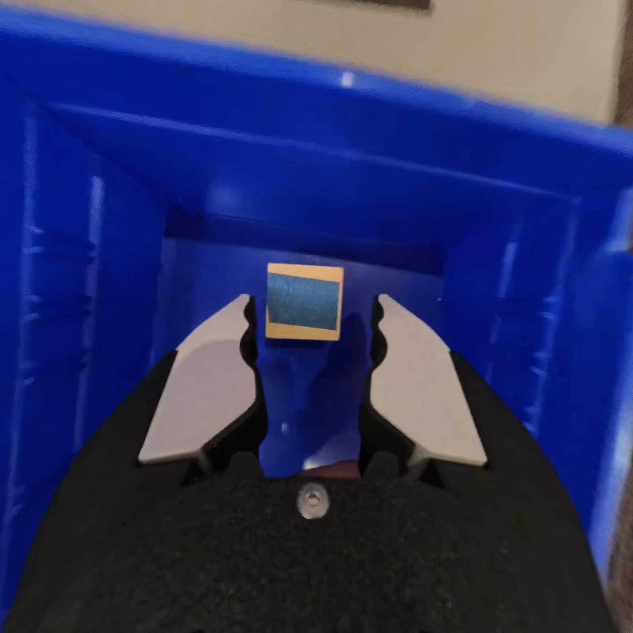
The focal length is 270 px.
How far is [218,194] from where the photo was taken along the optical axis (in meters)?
0.138

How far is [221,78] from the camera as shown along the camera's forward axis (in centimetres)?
7.2

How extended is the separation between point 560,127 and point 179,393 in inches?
5.28

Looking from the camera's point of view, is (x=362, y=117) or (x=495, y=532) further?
(x=362, y=117)

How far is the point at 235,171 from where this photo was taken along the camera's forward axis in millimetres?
115

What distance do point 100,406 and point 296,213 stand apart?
14.1cm

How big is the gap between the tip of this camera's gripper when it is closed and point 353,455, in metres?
0.116

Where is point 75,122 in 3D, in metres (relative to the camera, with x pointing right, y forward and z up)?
(-0.086, 0.095, 0.069)

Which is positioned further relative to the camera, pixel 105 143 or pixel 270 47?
pixel 270 47

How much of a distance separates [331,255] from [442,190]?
78mm

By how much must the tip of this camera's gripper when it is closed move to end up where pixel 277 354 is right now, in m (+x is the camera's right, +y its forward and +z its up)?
(-0.025, 0.033, -0.035)

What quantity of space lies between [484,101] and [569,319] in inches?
3.34

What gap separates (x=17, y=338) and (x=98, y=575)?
9.0 cm

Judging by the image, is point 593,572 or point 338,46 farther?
point 338,46

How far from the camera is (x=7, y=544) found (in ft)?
0.312

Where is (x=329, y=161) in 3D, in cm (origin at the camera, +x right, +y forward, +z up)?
(0.5, 10.1, 5.9)

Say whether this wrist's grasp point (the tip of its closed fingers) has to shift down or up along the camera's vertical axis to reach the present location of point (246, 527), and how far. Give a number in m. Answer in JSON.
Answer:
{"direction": "down", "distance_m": 0.046}

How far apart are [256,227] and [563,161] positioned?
0.478ft

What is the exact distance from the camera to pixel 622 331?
0.286 ft

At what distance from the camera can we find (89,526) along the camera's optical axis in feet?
0.160

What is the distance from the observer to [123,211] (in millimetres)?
129

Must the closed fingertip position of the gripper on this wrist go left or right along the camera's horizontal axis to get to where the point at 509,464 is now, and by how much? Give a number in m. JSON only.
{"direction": "right", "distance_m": 0.043}

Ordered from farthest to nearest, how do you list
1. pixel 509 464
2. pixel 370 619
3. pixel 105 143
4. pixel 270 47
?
pixel 270 47 > pixel 105 143 > pixel 509 464 > pixel 370 619

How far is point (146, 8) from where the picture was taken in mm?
159

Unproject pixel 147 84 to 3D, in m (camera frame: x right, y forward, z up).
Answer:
(-0.048, 0.076, 0.066)

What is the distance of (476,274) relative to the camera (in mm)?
151

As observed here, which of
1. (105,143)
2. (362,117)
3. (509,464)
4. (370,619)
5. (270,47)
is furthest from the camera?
(270,47)
